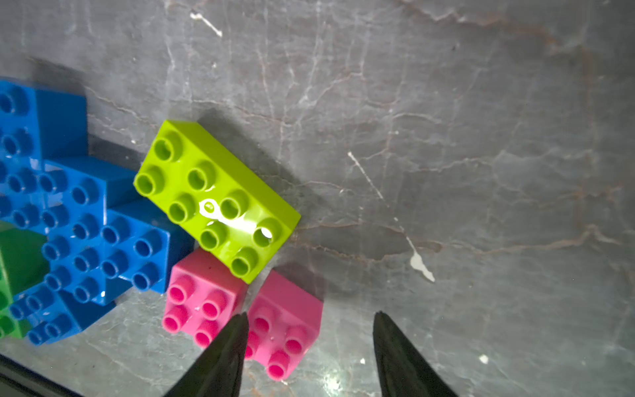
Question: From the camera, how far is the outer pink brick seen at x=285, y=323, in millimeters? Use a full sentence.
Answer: Along the camera's viewing axis, the outer pink brick seen at x=285, y=323 is 98 mm out.

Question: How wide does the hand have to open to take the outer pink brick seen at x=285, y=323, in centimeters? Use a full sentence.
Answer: Width-wise, the outer pink brick seen at x=285, y=323 comes in at 3.1 cm.

